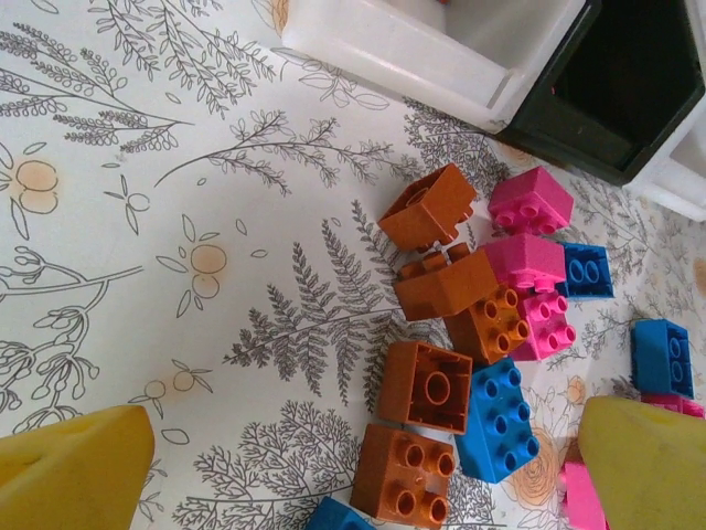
1. Is the orange-brown lego at [405, 468] or the blue brick at [499, 444] located closer to the gripper's fingertips?
the orange-brown lego
2. Does the orange lego at [425, 392] lie more than 10 cm away from the gripper's fingertips in a direct line? (Y/N)
N
